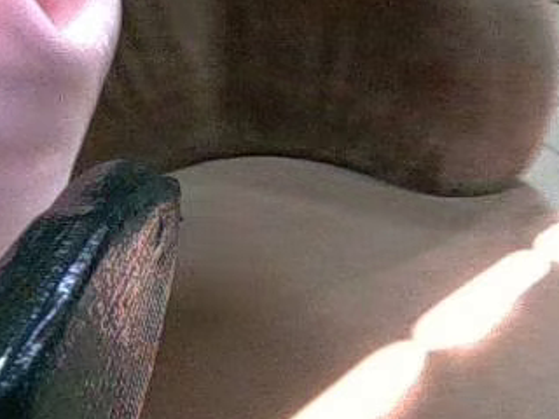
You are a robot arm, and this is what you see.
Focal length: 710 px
Q: camera to point 360,250 distance pls
Use mm. Return JSON.
A: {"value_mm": 600}
Q: Point 234,67 closer than point 509,53? Return JSON.
A: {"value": false}
Q: What depth does the camera see point 273,35 at, in mm? Return JSON.
A: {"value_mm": 642}
Q: Distance of point 262,54 from the lens, in mm? Return JSON.
A: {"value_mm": 655}
